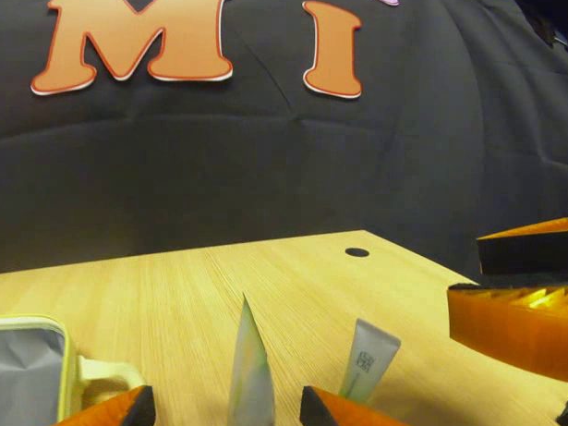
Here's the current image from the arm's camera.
[request] distance camera point <184, 169>
[millimetres] A rough figure will do.
[reply] 578 mm
[request] From the camera, how far is the desk at <190, 298>? [millimetres] A rough figure will do.
[reply] 434 mm
[request] Say which is nearer to the lens: point <414, 384> or point <138, 149>.
[reply] Point <414, 384>
[request] How far back from the lens is point <112, 134>? [millimetres] A rough figure will do.
[reply] 491 mm
[request] Next, the distance between point <121, 280> and point <184, 169>. [millimetres] A rough figure will do.
[reply] 281 mm
[request] Work out how far point <121, 280> is from the camera's viewpoint. [millimetres] A rough figure will do.
[reply] 470 mm
[request] the depth at point <98, 272>? [millimetres] A rough figure will do.
[reply] 490 mm
